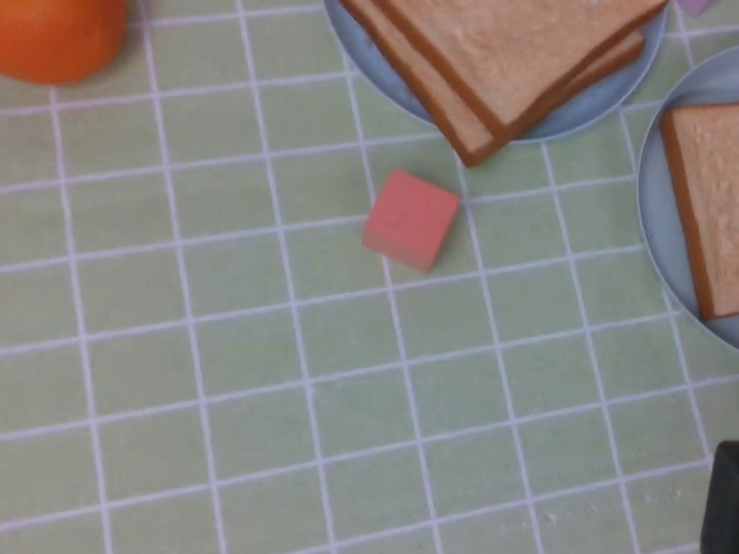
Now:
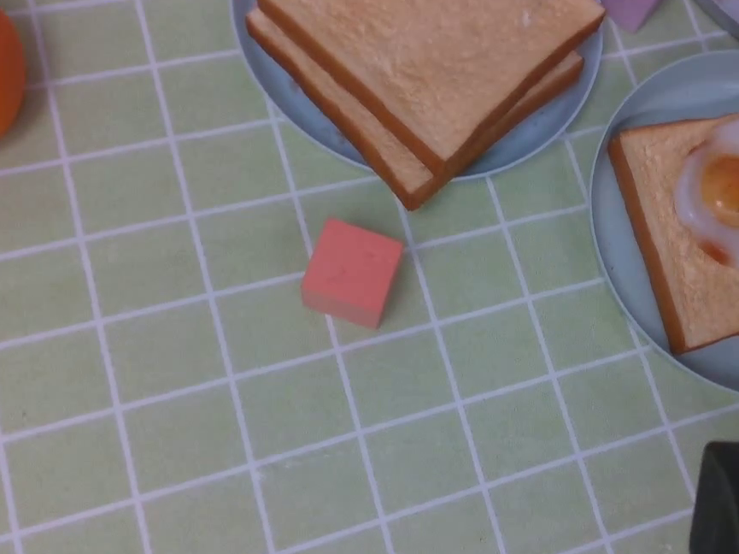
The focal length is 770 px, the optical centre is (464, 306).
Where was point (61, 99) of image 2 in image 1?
[156, 39]
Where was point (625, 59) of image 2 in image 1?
[685, 40]
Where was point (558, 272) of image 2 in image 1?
[600, 235]
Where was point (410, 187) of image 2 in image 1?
[471, 147]
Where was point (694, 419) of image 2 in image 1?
[715, 381]
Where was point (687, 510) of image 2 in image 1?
[700, 462]
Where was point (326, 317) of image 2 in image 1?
[383, 258]
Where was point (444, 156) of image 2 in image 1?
[505, 121]
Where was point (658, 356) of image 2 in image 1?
[687, 320]
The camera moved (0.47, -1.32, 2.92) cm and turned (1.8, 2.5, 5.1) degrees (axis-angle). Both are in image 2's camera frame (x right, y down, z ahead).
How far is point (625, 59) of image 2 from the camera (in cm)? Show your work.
In image 1: (685, 40)
Lens distortion: small
With the camera's turn undone = (685, 40) rotated by (-1.8, -2.5, -5.1) degrees = (624, 53)
Parallax in y = 53 − 59 = -6 px, too small to triangulate
Depth by eye ≈ 42.5 cm
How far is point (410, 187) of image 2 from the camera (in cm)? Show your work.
In image 1: (471, 147)
Lens distortion: small
With the camera's turn undone = (471, 147) rotated by (-1.8, -2.5, -5.1) degrees = (424, 173)
Parallax in x = 424 − 410 = 14 px
Pixels from centre = 424 − 464 = -40 px
Depth = (focal length × move right − pixels from centre × move ahead) / parallax = (770 × 0.47 − (-40) × 2.92) / 14 = (361.9 − (-116.8)) / 14 = 478.7 / 14 = 34.2 cm
